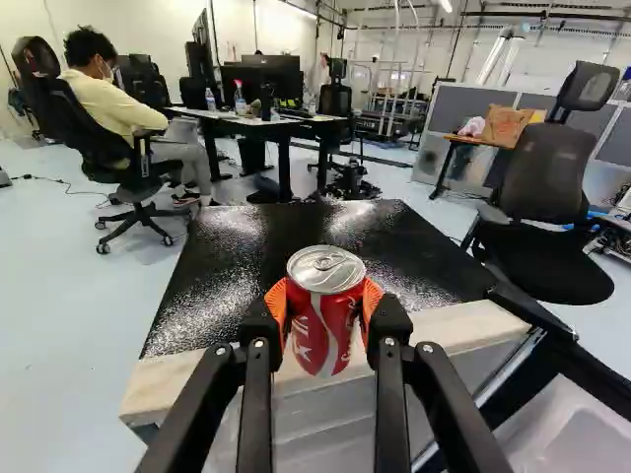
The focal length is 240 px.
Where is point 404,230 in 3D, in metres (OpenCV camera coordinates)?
(0.158, -0.033, 0.463)

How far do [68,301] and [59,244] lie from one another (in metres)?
0.700

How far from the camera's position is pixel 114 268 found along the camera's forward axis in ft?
4.741

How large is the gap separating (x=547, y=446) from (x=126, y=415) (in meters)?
0.432

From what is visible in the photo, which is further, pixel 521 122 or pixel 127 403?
pixel 521 122

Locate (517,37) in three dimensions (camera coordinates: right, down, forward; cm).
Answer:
(215.1, -233.8, 252.4)

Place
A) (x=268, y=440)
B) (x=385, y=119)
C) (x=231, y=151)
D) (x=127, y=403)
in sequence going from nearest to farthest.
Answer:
(x=268, y=440), (x=127, y=403), (x=231, y=151), (x=385, y=119)

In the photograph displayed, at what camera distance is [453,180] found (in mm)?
3180

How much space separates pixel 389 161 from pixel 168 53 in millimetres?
4897

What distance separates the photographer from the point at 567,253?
1.105 meters

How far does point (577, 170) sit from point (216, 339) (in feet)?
5.425

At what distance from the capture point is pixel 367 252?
0.386 meters

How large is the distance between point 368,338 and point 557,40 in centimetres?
885.8

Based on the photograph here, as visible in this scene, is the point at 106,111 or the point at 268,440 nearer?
the point at 268,440

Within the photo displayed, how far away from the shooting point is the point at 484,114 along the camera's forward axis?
8.744 ft

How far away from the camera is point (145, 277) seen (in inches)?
55.21

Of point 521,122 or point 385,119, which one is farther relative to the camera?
point 385,119

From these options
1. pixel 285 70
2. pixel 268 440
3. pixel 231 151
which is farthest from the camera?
pixel 231 151

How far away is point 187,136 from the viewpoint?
5.835ft

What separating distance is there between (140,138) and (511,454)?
1819 mm

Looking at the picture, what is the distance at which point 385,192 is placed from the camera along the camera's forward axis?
9.779ft

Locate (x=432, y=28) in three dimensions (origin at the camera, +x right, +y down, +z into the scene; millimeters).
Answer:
(2574, -5237, 5502)

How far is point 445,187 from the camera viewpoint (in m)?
3.239
